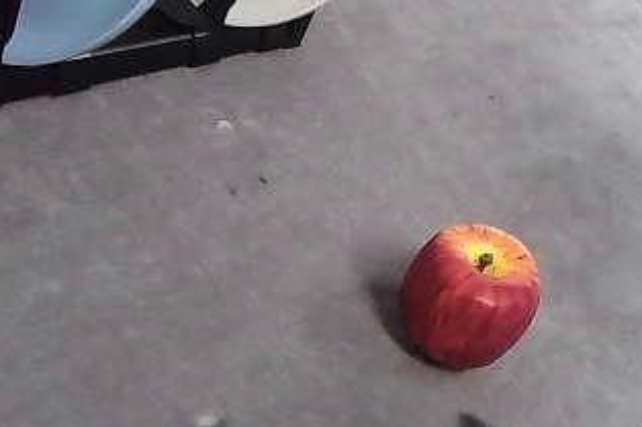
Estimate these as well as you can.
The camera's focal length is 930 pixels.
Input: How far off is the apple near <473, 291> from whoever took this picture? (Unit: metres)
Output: about 0.459 m
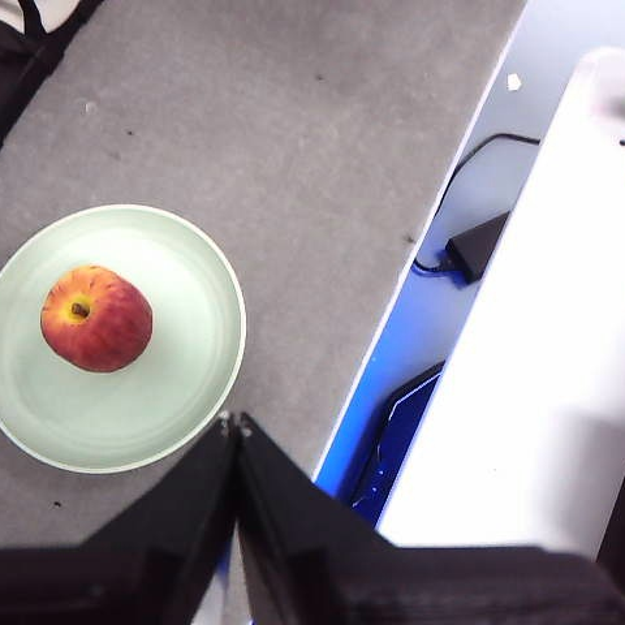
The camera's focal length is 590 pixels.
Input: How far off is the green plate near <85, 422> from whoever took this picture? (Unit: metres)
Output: about 0.436 m
